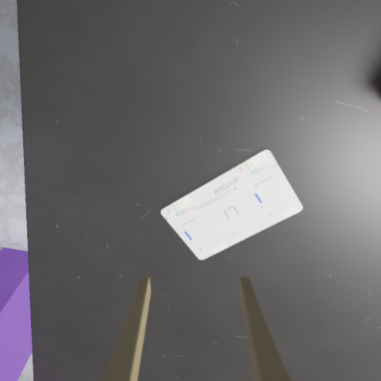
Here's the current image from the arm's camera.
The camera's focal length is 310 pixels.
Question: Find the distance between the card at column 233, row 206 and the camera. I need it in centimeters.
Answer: Approximately 22.0 cm.

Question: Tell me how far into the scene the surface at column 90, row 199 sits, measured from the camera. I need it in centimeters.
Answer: Approximately 22.1 cm.

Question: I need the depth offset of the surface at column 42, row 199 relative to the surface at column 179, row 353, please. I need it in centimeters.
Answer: Approximately -7.7 cm.

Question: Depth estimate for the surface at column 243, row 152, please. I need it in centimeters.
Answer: Approximately 20.2 cm.

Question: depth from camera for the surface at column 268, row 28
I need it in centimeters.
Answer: Approximately 16.9 cm.

